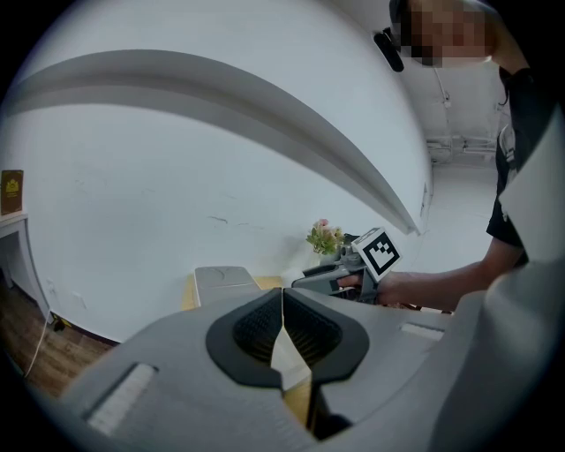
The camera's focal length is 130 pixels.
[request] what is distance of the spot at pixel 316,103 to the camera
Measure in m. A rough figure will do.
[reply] Estimated at 0.43 m.
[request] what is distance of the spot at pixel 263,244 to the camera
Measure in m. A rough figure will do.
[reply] Estimated at 0.63 m.
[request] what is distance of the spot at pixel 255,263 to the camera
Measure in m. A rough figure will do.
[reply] Estimated at 0.63 m.
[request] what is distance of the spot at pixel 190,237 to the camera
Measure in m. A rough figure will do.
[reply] Estimated at 0.47 m.
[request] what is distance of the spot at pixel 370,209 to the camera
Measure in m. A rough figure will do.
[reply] Estimated at 1.06 m.
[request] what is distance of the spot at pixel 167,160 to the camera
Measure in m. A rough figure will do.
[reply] Estimated at 0.38 m.
